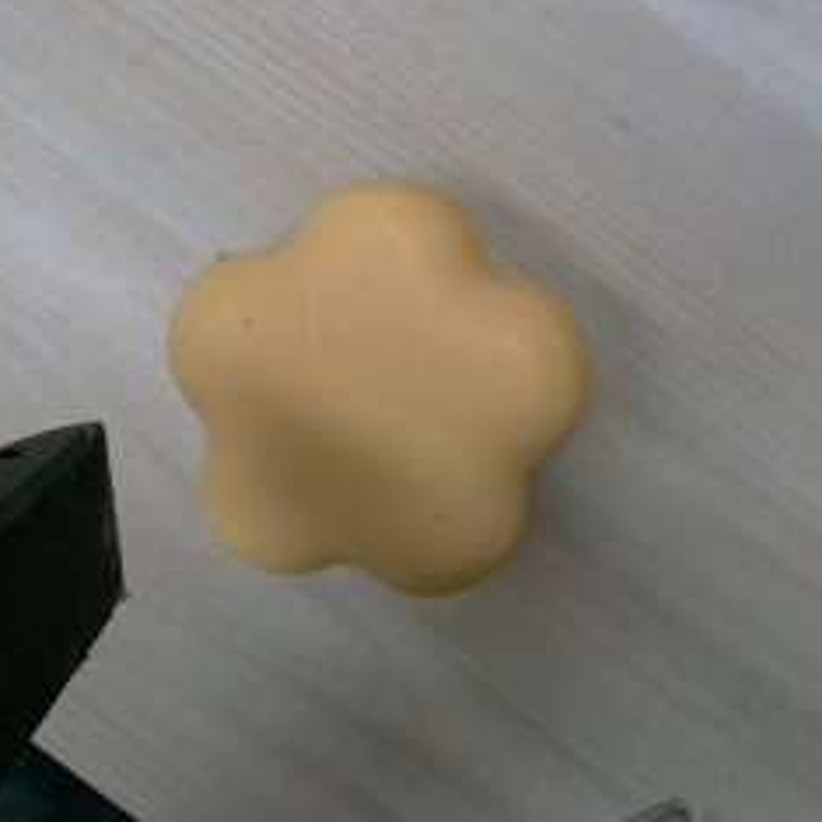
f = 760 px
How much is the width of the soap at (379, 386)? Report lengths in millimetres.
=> Around 62 mm across.
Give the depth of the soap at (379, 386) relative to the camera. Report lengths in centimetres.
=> About 10.9 cm.
